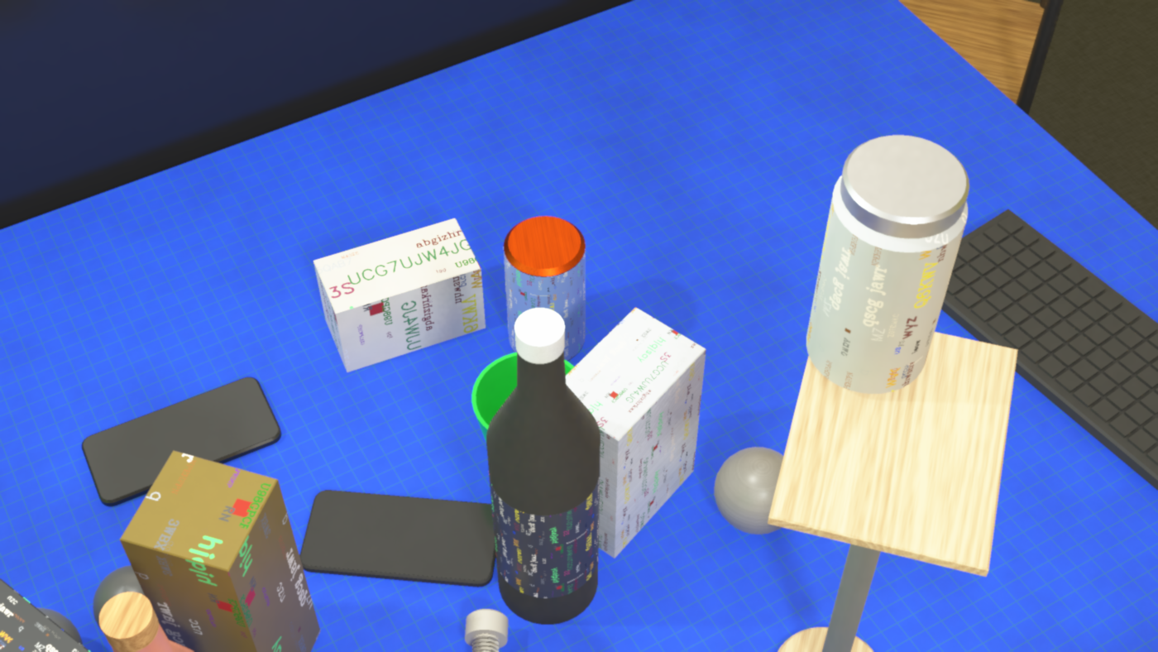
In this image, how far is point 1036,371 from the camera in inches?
48.62

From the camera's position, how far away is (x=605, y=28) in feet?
5.066

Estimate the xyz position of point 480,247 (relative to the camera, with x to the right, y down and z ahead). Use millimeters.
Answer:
(-89, -71, 1345)

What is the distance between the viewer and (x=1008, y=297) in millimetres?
1287

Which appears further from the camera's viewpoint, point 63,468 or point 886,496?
point 63,468

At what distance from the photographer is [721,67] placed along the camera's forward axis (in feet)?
4.935

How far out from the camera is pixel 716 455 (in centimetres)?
119.7

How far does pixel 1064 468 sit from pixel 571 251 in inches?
17.04

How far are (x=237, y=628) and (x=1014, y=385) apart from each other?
2.196 feet

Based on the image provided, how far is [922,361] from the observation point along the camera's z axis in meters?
0.837

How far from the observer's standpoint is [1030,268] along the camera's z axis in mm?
1309

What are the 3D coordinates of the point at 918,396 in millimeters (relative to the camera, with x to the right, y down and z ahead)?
(194, 40, 845)

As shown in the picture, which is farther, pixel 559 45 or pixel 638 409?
pixel 559 45

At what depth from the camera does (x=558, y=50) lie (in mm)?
1521

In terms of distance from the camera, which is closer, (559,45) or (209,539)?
(209,539)

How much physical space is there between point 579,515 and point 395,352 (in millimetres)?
320

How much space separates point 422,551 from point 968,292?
52.6cm
